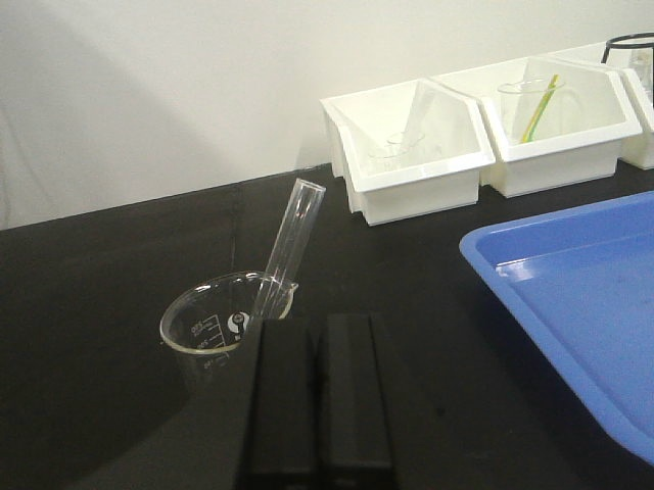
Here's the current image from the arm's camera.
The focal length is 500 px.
(1) What's the length of the vector from the surface at [464, 287] to the surface at [246, 352]?
Solution: It comes to 37.0cm.
(2) From this vantage point, how far off is the surface at [135, 71]?
Solution: The camera is 73.5cm from the surface at [135, 71].
(3) Would you say the surface at [464, 287] lies more than 92cm from where the camera is? Return a boolean.
Solution: False
(4) Can you tell how far the surface at [446, 415] is from the camera?
Solution: That's 32.0cm.
(5) I'd like to know the distance between the surface at [446, 415] and the surface at [335, 453].
Solution: Around 27.4cm.
(6) Check the photo: how much farther is the surface at [225, 96] than the surface at [156, 417]?
Solution: It's 39.7cm farther away.
(7) How far away does the surface at [335, 453] sit from the point where this was shot?
Solution: Roughly 7.3cm from the viewpoint.
